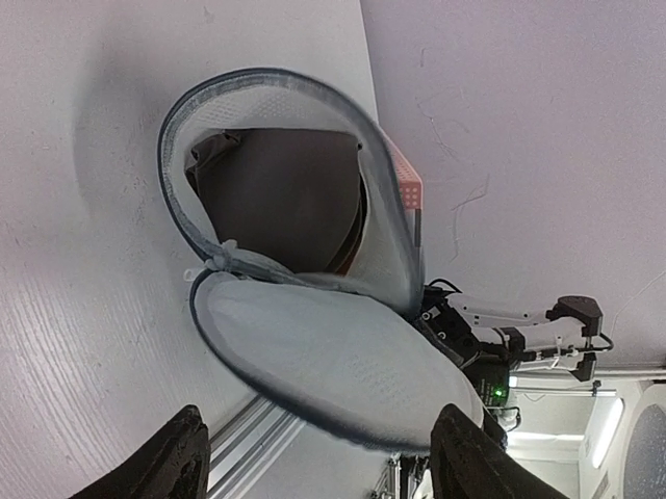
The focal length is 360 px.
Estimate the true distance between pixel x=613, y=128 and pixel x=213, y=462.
The direct distance between pixel x=613, y=128 and pixel x=213, y=462 works out to 88.2 centimetres.
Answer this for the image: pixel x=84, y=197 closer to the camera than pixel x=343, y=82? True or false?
True
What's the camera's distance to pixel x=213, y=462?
Seen from the camera, pixel x=213, y=462 lies at a depth of 30.2 centimetres.
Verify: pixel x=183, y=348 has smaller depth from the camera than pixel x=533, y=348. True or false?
True
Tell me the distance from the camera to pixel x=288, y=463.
Pixel x=288, y=463 sits 42.3 centimetres from the camera.
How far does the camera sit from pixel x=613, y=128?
The depth at pixel x=613, y=128 is 54.1 centimetres.
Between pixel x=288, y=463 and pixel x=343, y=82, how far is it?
The distance separating pixel x=343, y=82 and pixel x=288, y=463 is roughly 61.4 centimetres.
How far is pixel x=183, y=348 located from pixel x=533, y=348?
In the real scene, pixel x=183, y=348 and pixel x=533, y=348 are separated by 39.1 centimetres, point to point.
